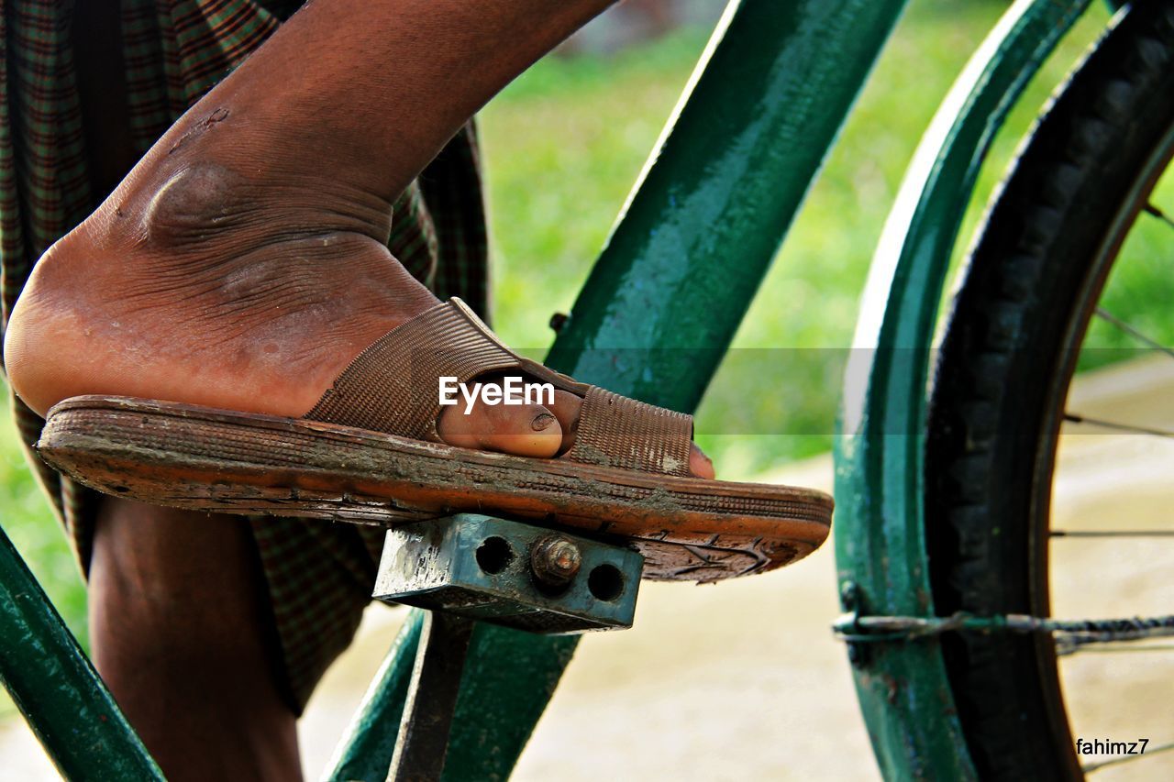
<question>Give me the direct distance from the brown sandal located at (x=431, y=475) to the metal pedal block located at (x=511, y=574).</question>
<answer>4.4 cm.</answer>
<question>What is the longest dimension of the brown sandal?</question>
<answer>26.9 cm.</answer>
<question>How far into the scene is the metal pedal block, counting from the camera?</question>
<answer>72.5 cm.</answer>
